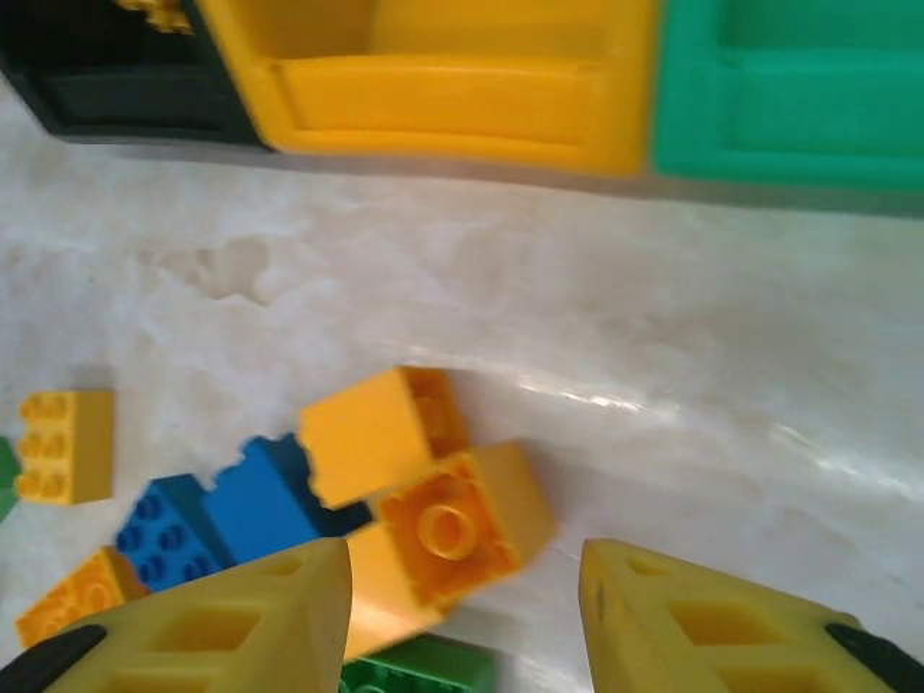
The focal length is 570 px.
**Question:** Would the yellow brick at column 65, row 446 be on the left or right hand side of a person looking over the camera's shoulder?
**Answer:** left

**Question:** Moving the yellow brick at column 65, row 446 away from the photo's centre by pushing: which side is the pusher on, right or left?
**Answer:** right

